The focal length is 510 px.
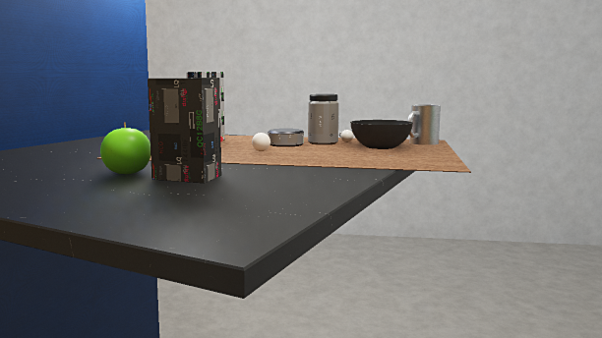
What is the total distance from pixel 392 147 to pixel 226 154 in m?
0.364

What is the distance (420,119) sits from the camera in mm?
1184

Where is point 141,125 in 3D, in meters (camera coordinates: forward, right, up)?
(1.505, -0.488, 0.134)

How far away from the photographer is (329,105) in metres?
1.163

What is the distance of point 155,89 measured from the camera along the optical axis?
75.5cm

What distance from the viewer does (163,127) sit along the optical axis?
2.502 feet

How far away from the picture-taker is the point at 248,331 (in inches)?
86.86

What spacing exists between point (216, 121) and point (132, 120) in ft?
2.541

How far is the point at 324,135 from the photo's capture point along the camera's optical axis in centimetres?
117.3

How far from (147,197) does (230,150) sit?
1.423 feet

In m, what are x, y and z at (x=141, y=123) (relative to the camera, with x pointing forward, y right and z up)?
(1.504, -0.488, 0.140)

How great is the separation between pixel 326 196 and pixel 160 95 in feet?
0.971

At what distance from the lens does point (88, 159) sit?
0.972 meters

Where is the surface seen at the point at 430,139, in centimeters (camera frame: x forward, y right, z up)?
(118.8, 29.3, 6.9)

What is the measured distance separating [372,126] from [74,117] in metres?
0.766

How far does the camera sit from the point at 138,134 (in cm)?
81.0

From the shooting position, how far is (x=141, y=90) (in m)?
1.493
